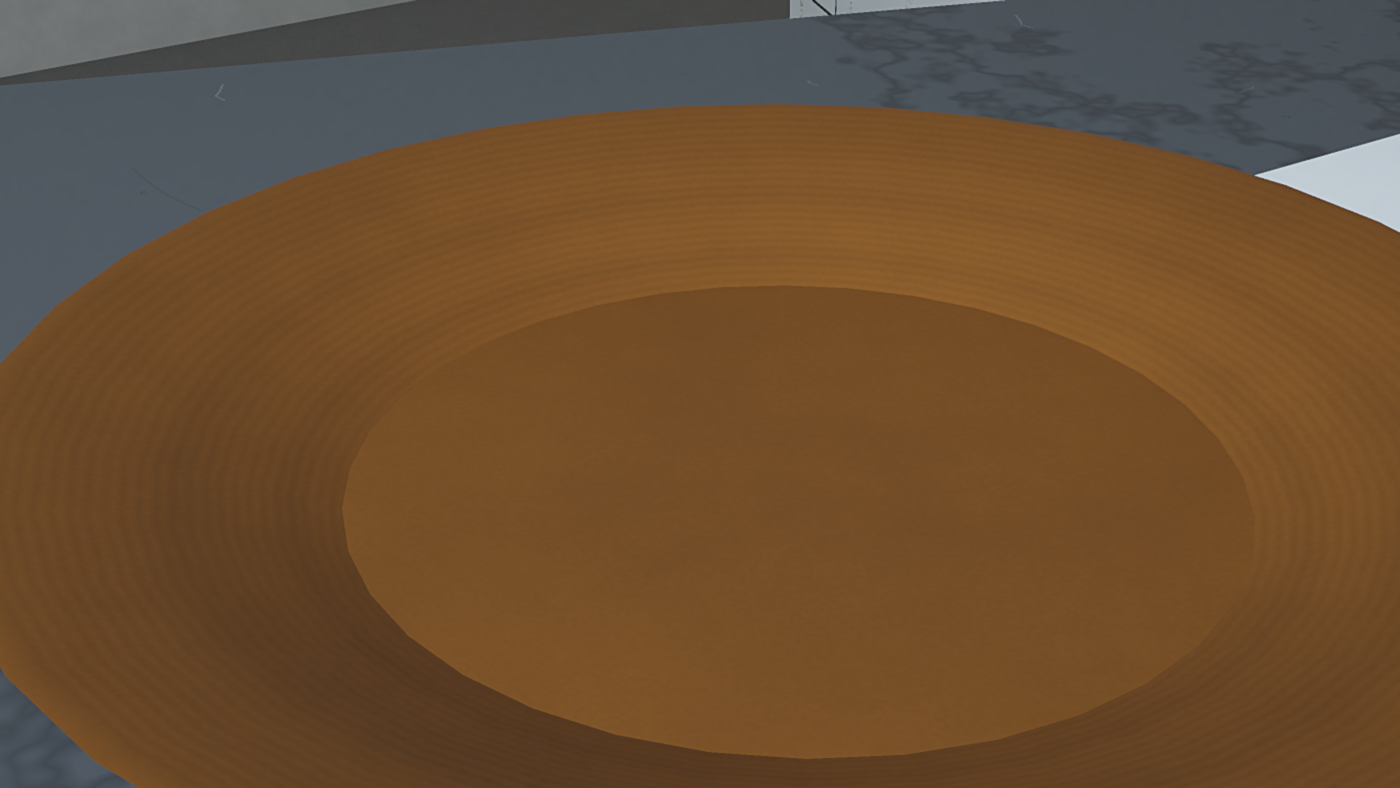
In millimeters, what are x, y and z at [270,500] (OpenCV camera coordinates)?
(-54, 13, 235)

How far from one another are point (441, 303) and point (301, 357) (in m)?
0.03

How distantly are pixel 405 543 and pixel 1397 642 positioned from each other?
4.56 inches

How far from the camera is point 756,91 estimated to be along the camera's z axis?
1.302ft

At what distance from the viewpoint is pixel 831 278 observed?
300 millimetres

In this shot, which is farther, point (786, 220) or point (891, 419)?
point (786, 220)

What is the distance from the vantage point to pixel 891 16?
444mm

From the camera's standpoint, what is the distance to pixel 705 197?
313 millimetres

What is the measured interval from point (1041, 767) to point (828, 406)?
8.5cm

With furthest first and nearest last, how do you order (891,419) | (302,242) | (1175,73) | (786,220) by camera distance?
(1175,73) → (786,220) → (302,242) → (891,419)

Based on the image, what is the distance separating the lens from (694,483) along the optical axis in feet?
0.80

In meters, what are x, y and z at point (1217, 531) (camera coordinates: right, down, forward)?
(0.065, 0.017, 0.235)

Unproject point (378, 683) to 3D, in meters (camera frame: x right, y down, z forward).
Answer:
(-0.034, 0.031, 0.200)

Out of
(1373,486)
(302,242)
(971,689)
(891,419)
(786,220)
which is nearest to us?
(971,689)

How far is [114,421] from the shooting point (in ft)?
0.78

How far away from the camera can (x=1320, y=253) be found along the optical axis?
11.06 inches

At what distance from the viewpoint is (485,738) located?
0.19 meters

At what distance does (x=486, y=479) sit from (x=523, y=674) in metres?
0.04

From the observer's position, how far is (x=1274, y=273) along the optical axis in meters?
0.28

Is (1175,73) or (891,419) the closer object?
(891,419)

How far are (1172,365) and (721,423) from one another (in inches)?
2.64

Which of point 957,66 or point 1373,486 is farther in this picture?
point 957,66

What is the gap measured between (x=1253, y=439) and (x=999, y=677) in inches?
2.58
